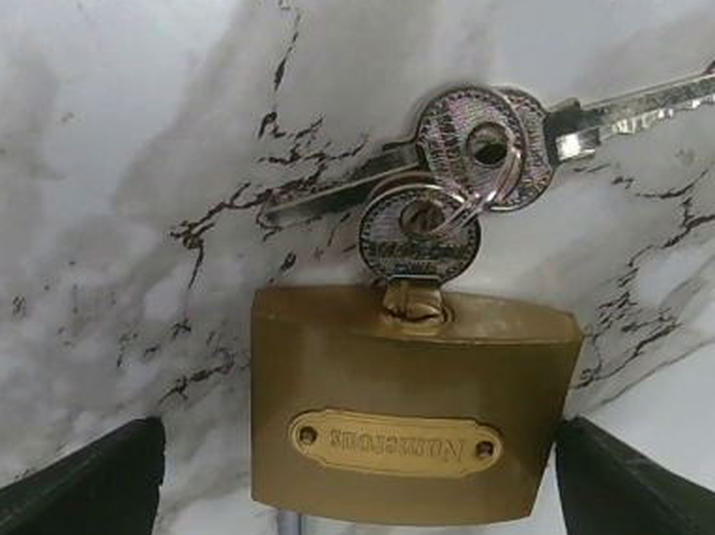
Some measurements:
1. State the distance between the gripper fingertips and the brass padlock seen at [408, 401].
1.0 inches.
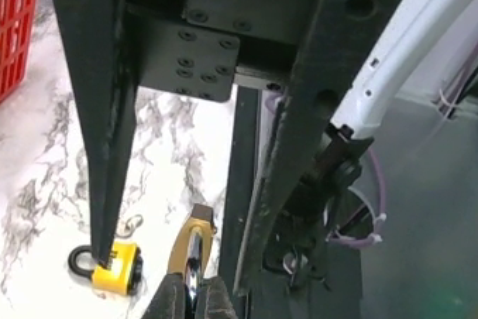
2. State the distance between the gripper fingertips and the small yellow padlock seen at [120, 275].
14.6 inches.
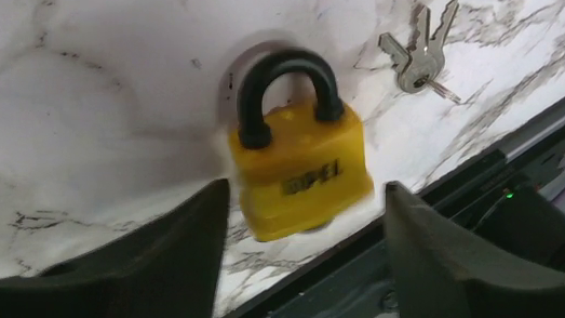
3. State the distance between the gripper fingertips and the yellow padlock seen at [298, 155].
0.7 inches.
